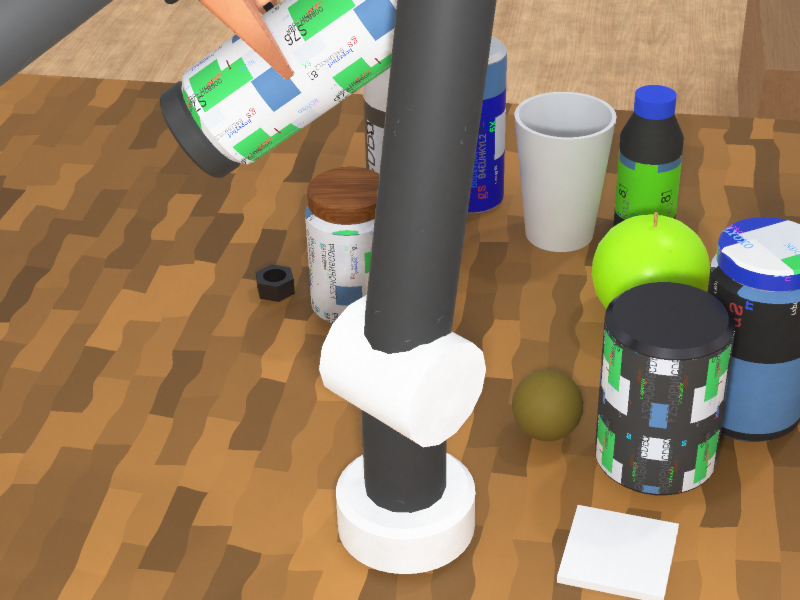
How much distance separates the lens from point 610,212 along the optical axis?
1.126m

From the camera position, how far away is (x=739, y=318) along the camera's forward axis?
847 millimetres

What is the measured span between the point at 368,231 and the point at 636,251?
179 mm

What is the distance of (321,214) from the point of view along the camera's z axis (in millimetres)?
959

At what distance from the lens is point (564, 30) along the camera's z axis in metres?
3.484

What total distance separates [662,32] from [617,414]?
276.4 centimetres

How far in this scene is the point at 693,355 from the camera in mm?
800

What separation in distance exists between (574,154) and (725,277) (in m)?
0.207

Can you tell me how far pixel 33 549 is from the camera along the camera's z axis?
83.7 centimetres

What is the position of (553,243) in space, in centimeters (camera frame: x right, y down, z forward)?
(11.5, -4.2, 107.8)

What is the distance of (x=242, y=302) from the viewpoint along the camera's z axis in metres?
1.037

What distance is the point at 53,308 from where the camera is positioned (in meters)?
1.035

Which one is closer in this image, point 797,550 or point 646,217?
point 797,550

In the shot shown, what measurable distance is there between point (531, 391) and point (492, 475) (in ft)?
0.186

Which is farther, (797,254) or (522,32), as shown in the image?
(522,32)

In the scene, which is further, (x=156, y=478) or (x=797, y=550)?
(x=156, y=478)

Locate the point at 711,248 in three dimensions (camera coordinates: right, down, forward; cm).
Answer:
(23.4, -3.9, 108.2)
